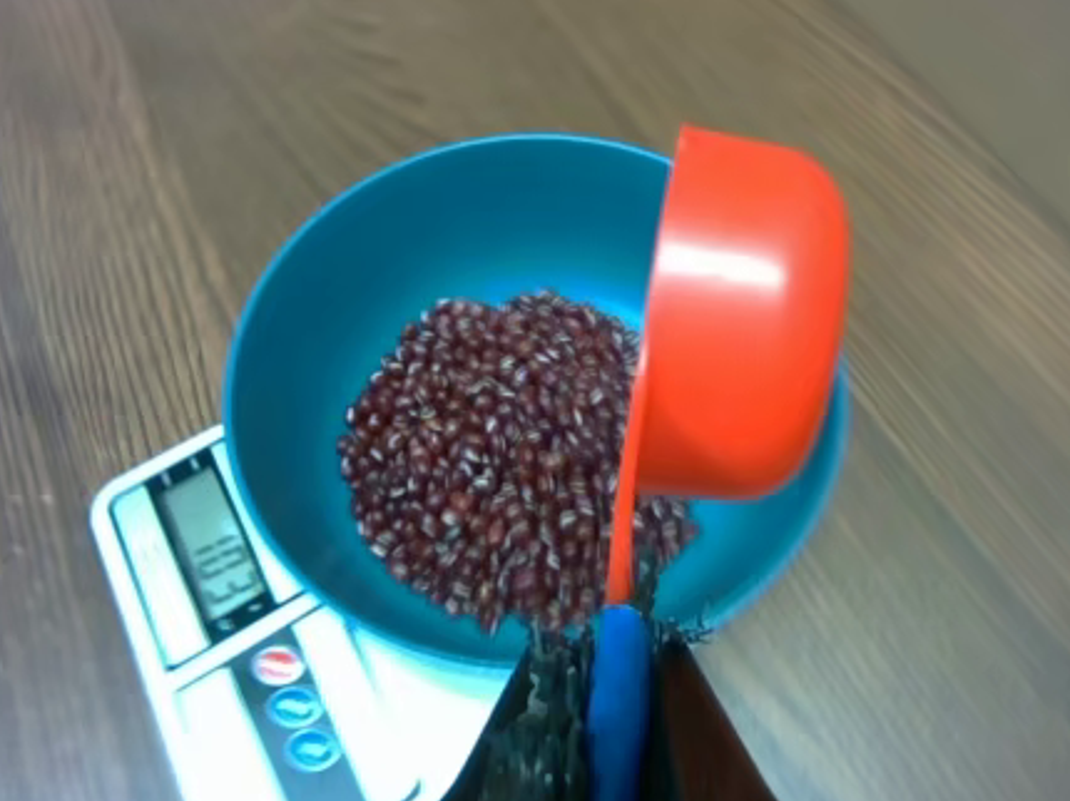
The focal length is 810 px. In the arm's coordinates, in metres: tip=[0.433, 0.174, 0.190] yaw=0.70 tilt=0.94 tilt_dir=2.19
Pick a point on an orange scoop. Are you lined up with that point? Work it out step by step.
Orange scoop: pixel (742, 334)
Where the gripper would land if it went straight down: (562, 775)
Error right in the picture ≈ 0.015 m
Error up in the picture ≈ 0.047 m
Picture right, in the arm's axes = (cos(yaw), sin(yaw)) = (cos(0.70), sin(0.70)) = (0.765, 0.644)
Picture up, in the arm's axes = (-sin(yaw), cos(yaw)) = (-0.644, 0.765)
Move = error right × picture right + error up × picture up = 0.015 × (0.765, 0.644) + 0.047 × (-0.644, 0.765) = (-0.019, 0.046) m
Goal = tip + move = (0.433, 0.174) + (-0.019, 0.046) = (0.414, 0.220) m
Distance to move = √((-0.019)² + 0.046²) = 0.050 m
Lined up (within 0.02 m)? 0.050 ≥ 0.02, so no
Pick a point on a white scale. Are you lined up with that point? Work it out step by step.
White scale: pixel (322, 725)
Where the gripper would land if it went straight down: (562, 775)
Error right in the picture ≈ -0.075 m
Error up in the picture ≈ 0.011 m
Picture right, in the arm's axes = (cos(yaw), sin(yaw)) = (cos(0.70), sin(0.70)) = (0.765, 0.644)
Picture up, in the arm's axes = (-sin(yaw), cos(yaw)) = (-0.644, 0.765)
Move = error right × picture right + error up × picture up = -0.075 × (0.765, 0.644) + 0.011 × (-0.644, 0.765) = (-0.064, -0.040) m
Goal = tip + move = (0.433, 0.174) + (-0.064, -0.040) = (0.369, 0.134) m
Distance to move = √((-0.064)² + (-0.040)²) = 0.075 m
Lined up (within 0.02 m)? 0.075 ≥ 0.02, so no
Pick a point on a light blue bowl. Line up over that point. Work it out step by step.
Light blue bowl: pixel (516, 212)
Where the gripper would land if it went straight down: (562, 775)
Error right in the picture ≈ -0.028 m
Error up in the picture ≈ 0.171 m
Picture right, in the arm's axes = (cos(yaw), sin(yaw)) = (cos(0.70), sin(0.70)) = (0.765, 0.644)
Picture up, in the arm's axes = (-sin(yaw), cos(yaw)) = (-0.644, 0.765)
Move = error right × picture right + error up × picture up = -0.028 × (0.765, 0.644) + 0.171 × (-0.644, 0.765) = (-0.132, 0.113) m
Goal = tip + move = (0.433, 0.174) + (-0.132, 0.113) = (0.301, 0.287) m
Distance to move = √((-0.132)² + 0.113²) = 0.174 m
Lined up before the move (within 0.02 m)? 0.174 ≥ 0.02, so no
